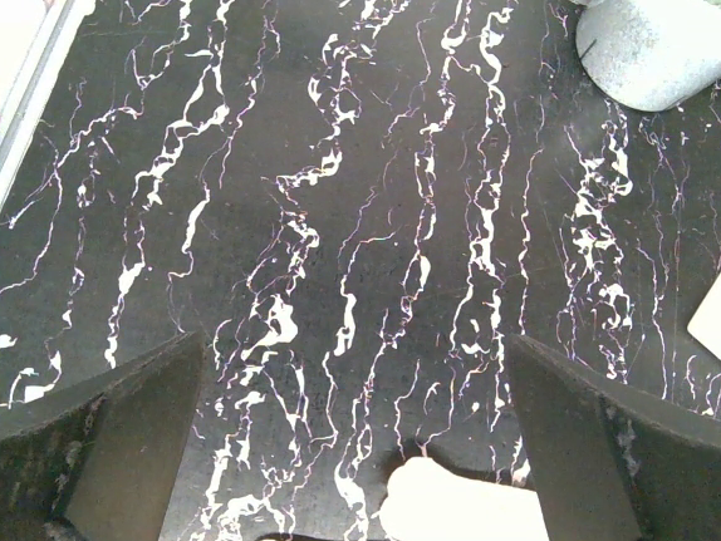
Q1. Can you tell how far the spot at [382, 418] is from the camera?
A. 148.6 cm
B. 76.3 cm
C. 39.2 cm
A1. C. 39.2 cm

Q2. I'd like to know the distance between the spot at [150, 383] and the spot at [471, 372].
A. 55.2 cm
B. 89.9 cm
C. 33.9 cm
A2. C. 33.9 cm

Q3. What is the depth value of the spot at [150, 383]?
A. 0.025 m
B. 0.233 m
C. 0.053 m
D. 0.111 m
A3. D. 0.111 m

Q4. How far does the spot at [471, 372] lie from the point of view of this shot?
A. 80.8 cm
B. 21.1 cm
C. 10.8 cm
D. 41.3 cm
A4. D. 41.3 cm

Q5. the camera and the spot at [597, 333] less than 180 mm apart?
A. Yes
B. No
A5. B. No

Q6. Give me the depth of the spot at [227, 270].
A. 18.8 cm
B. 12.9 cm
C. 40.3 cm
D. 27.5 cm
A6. C. 40.3 cm

